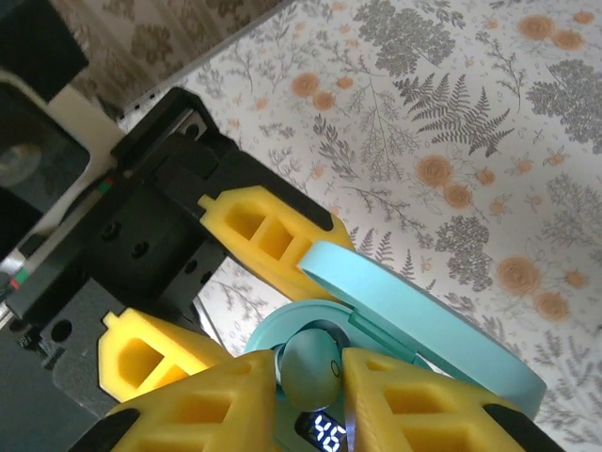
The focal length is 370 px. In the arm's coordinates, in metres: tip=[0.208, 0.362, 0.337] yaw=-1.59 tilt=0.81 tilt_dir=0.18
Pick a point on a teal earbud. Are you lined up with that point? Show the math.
Teal earbud: pixel (312, 365)
Spot straight below the gripper: (308, 365)
Error right in the image ≈ 0.002 m
Error up in the image ≈ 0.000 m
Image right, in the arm's axes = (cos(yaw), sin(yaw)) = (cos(-1.59), sin(-1.59)) = (-0.019, -1.000)
Image up, in the arm's axes = (-sin(yaw), cos(yaw)) = (1.000, -0.019)
Move = error right · image right + error up · image up = 0.002 · (-0.019, -1.000) + 0.000 · (1.000, -0.019) = (0.000, -0.002) m
Goal = tip + move = (0.208, 0.362) + (0.000, -0.002) = (0.208, 0.360) m
Distance to move = √(0.000² + (-0.002)²) = 0.002 m
Lined up (within 0.02 m)? 0.002 < 0.02, so yes
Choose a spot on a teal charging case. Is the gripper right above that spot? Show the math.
Teal charging case: pixel (282, 333)
Spot straight below the gripper: (308, 365)
Error right in the image ≈ -0.008 m
Error up in the image ≈ 0.008 m
Image right, in the arm's axes = (cos(yaw), sin(yaw)) = (cos(-1.59), sin(-1.59)) = (-0.019, -1.000)
Image up, in the arm's axes = (-sin(yaw), cos(yaw)) = (1.000, -0.019)
Move = error right · image right + error up · image up = -0.008 · (-0.019, -1.000) + 0.008 · (1.000, -0.019) = (0.008, 0.008) m
Goal = tip + move = (0.208, 0.362) + (0.008, 0.008) = (0.216, 0.370) m
Distance to move = √(0.008² + 0.008²) = 0.011 m
Lined up (within 0.02 m)? 0.011 < 0.02, so yes
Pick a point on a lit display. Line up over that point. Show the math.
Lit display: pixel (325, 436)
Spot straight below the gripper: (308, 365)
Error right in the image ≈ 0.002 m
Error up in the image ≈ -0.018 m
Image right, in the arm's axes = (cos(yaw), sin(yaw)) = (cos(-1.59), sin(-1.59)) = (-0.019, -1.000)
Image up, in the arm's axes = (-sin(yaw), cos(yaw)) = (1.000, -0.019)
Move = error right · image right + error up · image up = 0.002 · (-0.019, -1.000) + (-0.018) · (1.000, -0.019) = (-0.018, -0.002) m
Goal = tip + move = (0.208, 0.362) + (-0.018, -0.002) = (0.190, 0.360) m
Distance to move = √((-0.018)² + (-0.002)²) = 0.018 m
Lined up already (within 0.02 m)? 0.018 < 0.02, so yes
